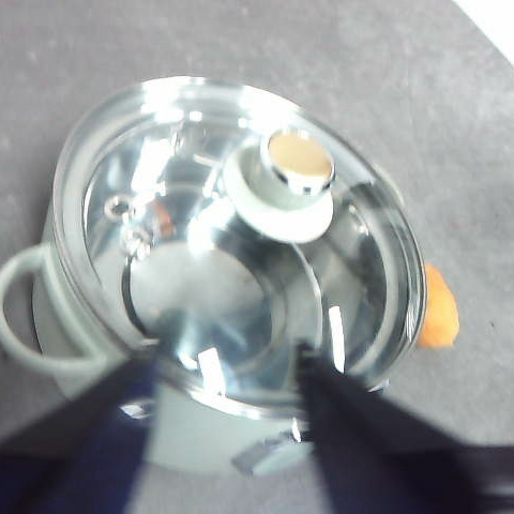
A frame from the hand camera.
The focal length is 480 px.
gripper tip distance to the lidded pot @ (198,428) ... 14.2 centimetres
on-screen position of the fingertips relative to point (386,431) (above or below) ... above
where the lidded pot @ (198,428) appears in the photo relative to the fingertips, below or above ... below
